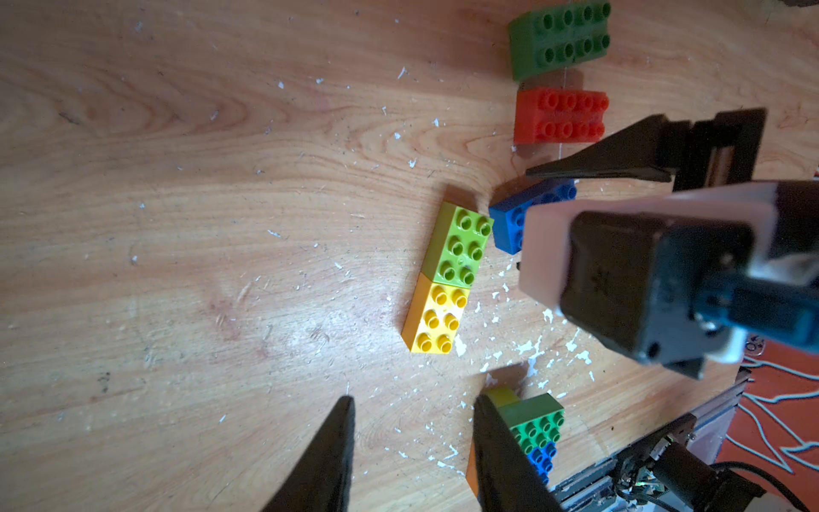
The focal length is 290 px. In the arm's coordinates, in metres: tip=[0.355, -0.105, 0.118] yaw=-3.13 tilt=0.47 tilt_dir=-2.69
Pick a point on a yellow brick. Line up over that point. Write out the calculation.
Yellow brick: pixel (439, 301)
Spot straight below the gripper: (347, 292)
Error right in the image ≈ 0.055 m
Error up in the image ≈ -0.008 m
Image right, in the arm's axes = (cos(yaw), sin(yaw)) = (cos(-3.13), sin(-3.13)) = (-1.000, -0.012)
Image up, in the arm's axes = (-sin(yaw), cos(yaw)) = (0.012, -1.000)
Move = error right × image right + error up × image up = 0.055 × (-1.000, -0.012) + (-0.008) × (0.012, -1.000) = (-0.055, 0.007) m
Target = tip + move = (0.355, -0.105) + (-0.055, 0.007) = (0.300, -0.098) m
Length of the move = √((-0.055)² + 0.007²) = 0.055 m
Lined up before the move (within 0.02 m)? 0.055 ≥ 0.02, so no
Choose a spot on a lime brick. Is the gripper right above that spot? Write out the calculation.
Lime brick: pixel (462, 231)
Spot straight below the gripper: (347, 292)
Error right in the image ≈ 0.071 m
Error up in the image ≈ 0.034 m
Image right, in the arm's axes = (cos(yaw), sin(yaw)) = (cos(-3.13), sin(-3.13)) = (-1.000, -0.012)
Image up, in the arm's axes = (-sin(yaw), cos(yaw)) = (0.012, -1.000)
Move = error right × image right + error up × image up = 0.071 × (-1.000, -0.012) + 0.034 × (0.012, -1.000) = (-0.071, -0.035) m
Target = tip + move = (0.355, -0.105) + (-0.071, -0.035) = (0.284, -0.140) m
Length of the move = √((-0.071)² + (-0.035)²) = 0.079 m
Lined up (within 0.02 m)? 0.079 ≥ 0.02, so no
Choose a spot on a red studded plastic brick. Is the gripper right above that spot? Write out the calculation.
Red studded plastic brick: pixel (556, 114)
Spot straight below the gripper: (347, 292)
Error right in the image ≈ 0.139 m
Error up in the image ≈ 0.102 m
Image right, in the arm's axes = (cos(yaw), sin(yaw)) = (cos(-3.13), sin(-3.13)) = (-1.000, -0.012)
Image up, in the arm's axes = (-sin(yaw), cos(yaw)) = (0.012, -1.000)
Move = error right × image right + error up × image up = 0.139 × (-1.000, -0.012) + 0.102 × (0.012, -1.000) = (-0.138, -0.104) m
Target = tip + move = (0.355, -0.105) + (-0.138, -0.104) = (0.217, -0.209) m
Length of the move = √((-0.138)² + (-0.104)²) = 0.173 m
Lined up (within 0.02 m)? 0.173 ≥ 0.02, so no
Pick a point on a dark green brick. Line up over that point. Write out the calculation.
Dark green brick: pixel (559, 38)
Spot straight below the gripper: (347, 292)
Error right in the image ≈ 0.132 m
Error up in the image ≈ 0.141 m
Image right, in the arm's axes = (cos(yaw), sin(yaw)) = (cos(-3.13), sin(-3.13)) = (-1.000, -0.012)
Image up, in the arm's axes = (-sin(yaw), cos(yaw)) = (0.012, -1.000)
Move = error right × image right + error up × image up = 0.132 × (-1.000, -0.012) + 0.141 × (0.012, -1.000) = (-0.130, -0.143) m
Target = tip + move = (0.355, -0.105) + (-0.130, -0.143) = (0.225, -0.248) m
Length of the move = √((-0.130)² + (-0.143)²) = 0.193 m
Lined up before the move (within 0.02 m)? 0.193 ≥ 0.02, so no
